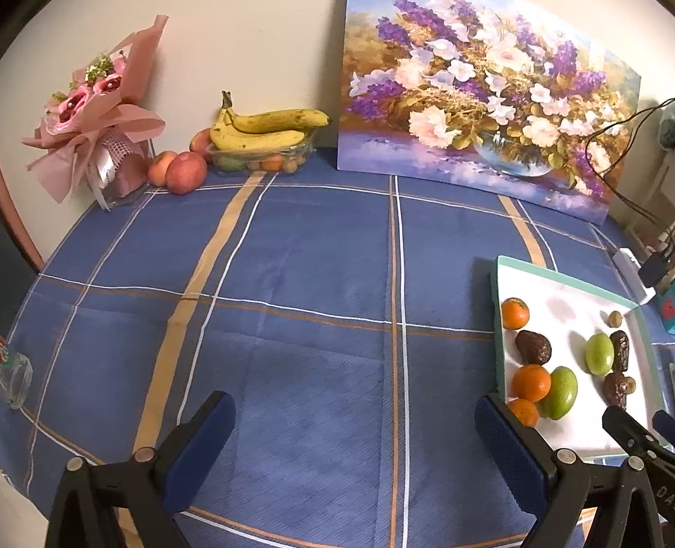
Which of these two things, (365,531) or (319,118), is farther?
(319,118)

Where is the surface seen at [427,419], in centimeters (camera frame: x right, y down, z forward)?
(7.6, 12.2, 21.3)

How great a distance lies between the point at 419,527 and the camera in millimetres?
150

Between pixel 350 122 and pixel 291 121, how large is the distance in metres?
0.098

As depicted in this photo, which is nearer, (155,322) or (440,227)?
(155,322)

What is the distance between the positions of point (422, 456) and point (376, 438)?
42 millimetres

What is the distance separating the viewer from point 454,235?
36.4 cm

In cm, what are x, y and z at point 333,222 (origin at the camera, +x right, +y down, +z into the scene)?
(-0.6, -6.8, 37.6)

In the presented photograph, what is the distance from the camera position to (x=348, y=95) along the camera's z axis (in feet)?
1.308

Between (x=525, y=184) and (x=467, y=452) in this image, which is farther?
(x=525, y=184)

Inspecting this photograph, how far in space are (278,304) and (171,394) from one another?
141mm

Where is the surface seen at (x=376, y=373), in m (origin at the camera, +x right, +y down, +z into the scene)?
(0.034, 0.087, 0.243)

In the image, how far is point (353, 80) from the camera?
0.382 metres

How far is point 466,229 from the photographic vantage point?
375 millimetres

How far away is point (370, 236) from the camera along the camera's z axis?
1.175 feet

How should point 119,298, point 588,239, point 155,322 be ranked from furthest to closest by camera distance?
point 588,239 > point 119,298 > point 155,322

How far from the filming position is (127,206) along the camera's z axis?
0.433m

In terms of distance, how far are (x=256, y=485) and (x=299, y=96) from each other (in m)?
0.572

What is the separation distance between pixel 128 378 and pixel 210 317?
0.114m

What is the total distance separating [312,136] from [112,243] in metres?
0.375

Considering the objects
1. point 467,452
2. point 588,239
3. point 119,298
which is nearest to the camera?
point 467,452

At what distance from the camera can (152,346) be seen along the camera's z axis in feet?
0.822

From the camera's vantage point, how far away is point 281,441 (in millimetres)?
200
